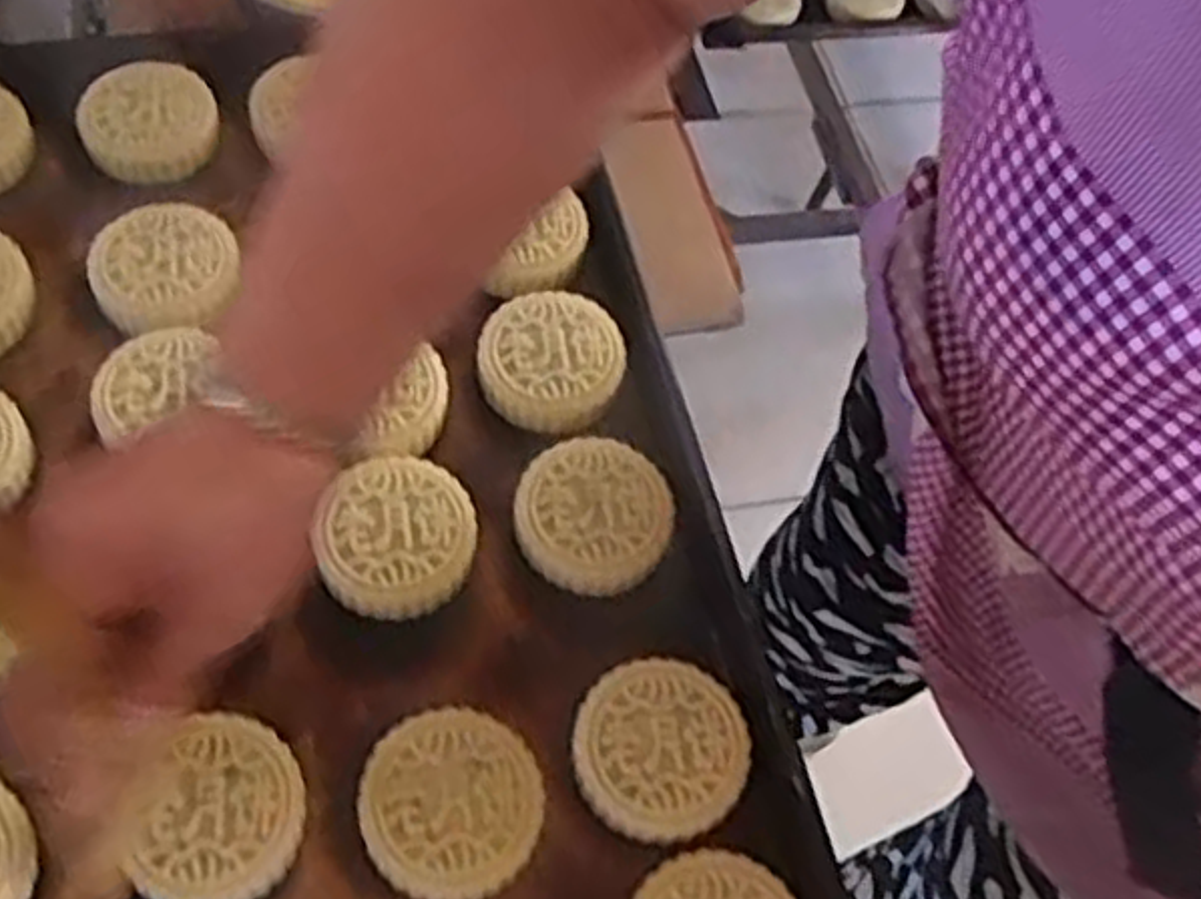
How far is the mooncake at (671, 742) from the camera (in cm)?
51.0
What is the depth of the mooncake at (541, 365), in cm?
60.8
